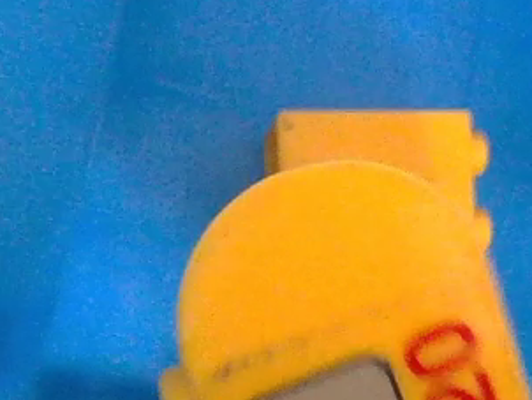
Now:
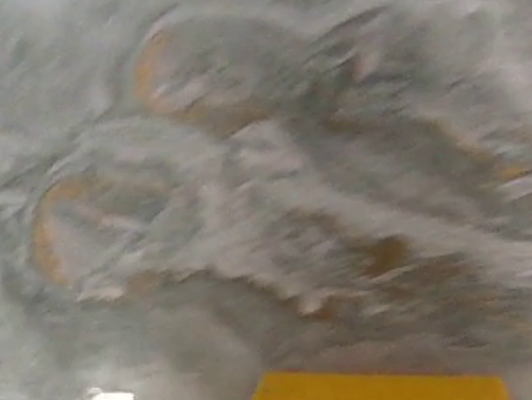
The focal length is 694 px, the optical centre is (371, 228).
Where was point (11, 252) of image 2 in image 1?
out of view
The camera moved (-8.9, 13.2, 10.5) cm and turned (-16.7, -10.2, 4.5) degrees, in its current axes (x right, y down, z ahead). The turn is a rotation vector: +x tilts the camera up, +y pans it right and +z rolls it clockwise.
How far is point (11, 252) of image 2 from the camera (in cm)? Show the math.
Same point in image 1: out of view, so can't triangulate
Estimated depth ≈ 9.2 cm
